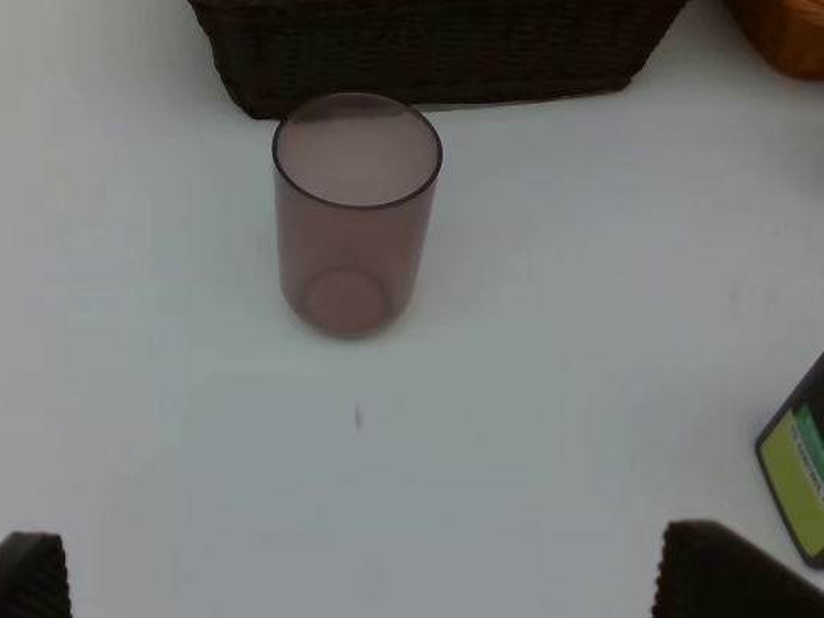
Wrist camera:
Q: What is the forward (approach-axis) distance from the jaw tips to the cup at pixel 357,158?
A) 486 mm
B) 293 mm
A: B
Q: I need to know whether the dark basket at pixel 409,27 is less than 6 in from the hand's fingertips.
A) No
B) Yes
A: A
